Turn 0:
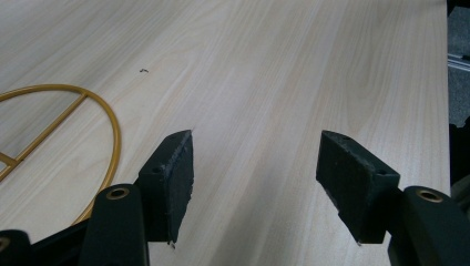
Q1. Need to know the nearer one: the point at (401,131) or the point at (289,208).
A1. The point at (289,208)

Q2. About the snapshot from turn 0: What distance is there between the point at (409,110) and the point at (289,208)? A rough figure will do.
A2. 14 centimeters

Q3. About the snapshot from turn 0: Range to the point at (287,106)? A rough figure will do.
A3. 21 centimeters

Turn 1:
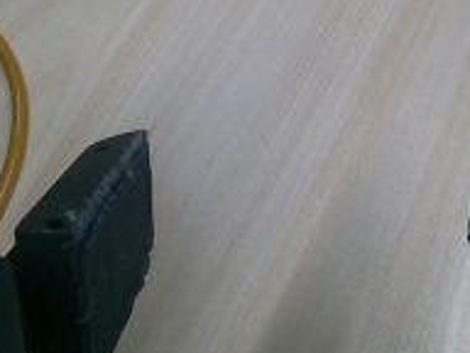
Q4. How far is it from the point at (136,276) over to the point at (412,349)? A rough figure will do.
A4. 9 centimeters

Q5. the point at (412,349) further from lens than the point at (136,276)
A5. Yes

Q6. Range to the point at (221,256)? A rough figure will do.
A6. 16 centimeters

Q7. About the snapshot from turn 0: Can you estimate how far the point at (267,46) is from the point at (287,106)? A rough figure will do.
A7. 8 centimeters

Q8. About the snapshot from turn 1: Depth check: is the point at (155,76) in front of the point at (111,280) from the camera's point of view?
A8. No

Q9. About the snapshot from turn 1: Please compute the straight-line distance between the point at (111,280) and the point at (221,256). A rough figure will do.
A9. 8 centimeters

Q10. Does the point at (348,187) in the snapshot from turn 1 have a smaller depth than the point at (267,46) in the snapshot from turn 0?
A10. Yes

